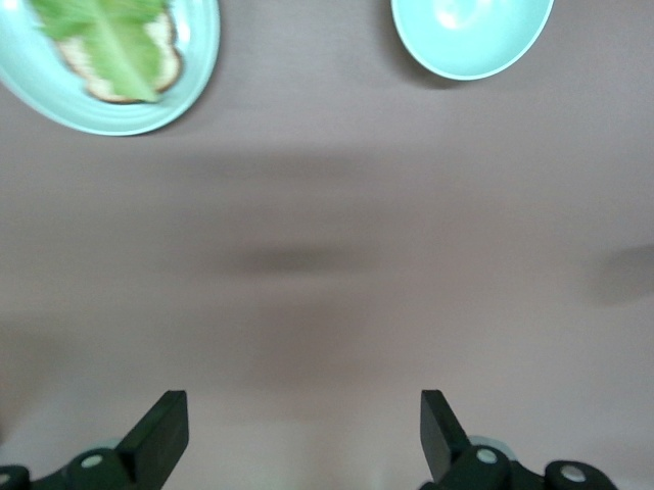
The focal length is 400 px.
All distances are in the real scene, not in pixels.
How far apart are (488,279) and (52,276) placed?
498 mm

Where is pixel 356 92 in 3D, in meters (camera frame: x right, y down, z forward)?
(0.025, -0.154, 0.387)

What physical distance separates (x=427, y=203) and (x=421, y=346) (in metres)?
0.19

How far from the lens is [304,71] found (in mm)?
377

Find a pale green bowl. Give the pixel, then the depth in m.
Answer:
[472, 36], 0.363 m

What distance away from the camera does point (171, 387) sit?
49.6cm

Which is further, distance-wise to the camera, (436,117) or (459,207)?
(459,207)

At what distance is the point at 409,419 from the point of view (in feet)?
1.80

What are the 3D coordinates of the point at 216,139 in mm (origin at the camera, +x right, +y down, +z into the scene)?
(-113, -110, 393)

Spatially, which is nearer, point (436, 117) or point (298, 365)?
point (436, 117)

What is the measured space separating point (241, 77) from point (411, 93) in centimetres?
16.6

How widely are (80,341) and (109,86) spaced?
11.62 inches

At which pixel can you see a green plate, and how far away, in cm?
[199, 61], 35.6 cm

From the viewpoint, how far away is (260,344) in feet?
1.59

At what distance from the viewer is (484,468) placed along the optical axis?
9.9 centimetres

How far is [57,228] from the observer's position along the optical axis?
1.350ft

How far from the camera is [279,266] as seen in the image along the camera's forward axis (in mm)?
448

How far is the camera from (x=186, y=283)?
1.464 feet

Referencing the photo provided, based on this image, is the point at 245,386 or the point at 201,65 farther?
the point at 245,386
